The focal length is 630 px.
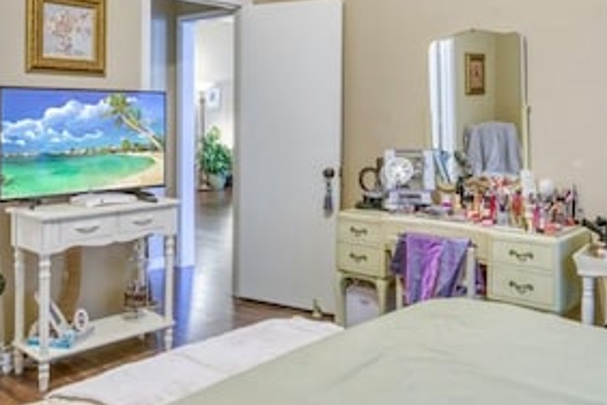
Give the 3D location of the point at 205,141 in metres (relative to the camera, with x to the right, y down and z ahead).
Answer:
(-1.67, -1.07, 10.56)

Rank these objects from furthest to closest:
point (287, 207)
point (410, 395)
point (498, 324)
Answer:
point (287, 207), point (498, 324), point (410, 395)

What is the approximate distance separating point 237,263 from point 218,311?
376 mm

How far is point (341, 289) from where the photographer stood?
3670mm

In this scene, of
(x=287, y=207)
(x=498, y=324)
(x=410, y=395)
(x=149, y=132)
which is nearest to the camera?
(x=410, y=395)

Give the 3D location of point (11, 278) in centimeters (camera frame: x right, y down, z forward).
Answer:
(-152, 38, 331)

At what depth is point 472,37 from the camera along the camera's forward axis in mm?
3447

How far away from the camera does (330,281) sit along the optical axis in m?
4.03

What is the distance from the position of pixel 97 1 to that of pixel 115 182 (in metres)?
1.03

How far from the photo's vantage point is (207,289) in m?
4.71

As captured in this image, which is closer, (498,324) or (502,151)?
(498,324)

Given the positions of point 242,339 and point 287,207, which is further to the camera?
point 287,207

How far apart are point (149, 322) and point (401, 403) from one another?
2.41m

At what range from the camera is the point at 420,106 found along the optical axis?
3717 millimetres

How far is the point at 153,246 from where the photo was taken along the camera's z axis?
17.2 ft

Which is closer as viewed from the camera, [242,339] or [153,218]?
[242,339]

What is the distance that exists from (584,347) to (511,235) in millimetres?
1301

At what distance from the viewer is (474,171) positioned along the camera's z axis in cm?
351

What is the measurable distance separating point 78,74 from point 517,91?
7.90ft

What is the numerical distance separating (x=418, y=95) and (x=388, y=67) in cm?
28

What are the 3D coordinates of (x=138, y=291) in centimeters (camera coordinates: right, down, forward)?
(-95, 49, 366)

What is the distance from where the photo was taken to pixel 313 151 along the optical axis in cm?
406

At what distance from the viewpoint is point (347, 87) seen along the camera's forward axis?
4.07 m
